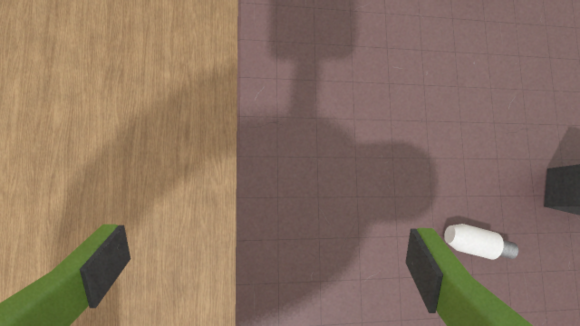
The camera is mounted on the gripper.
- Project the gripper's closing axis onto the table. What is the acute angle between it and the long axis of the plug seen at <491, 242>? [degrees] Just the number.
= 13
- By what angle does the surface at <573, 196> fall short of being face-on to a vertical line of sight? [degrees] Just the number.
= 90
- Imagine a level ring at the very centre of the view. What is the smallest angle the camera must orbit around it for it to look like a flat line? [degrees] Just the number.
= 78
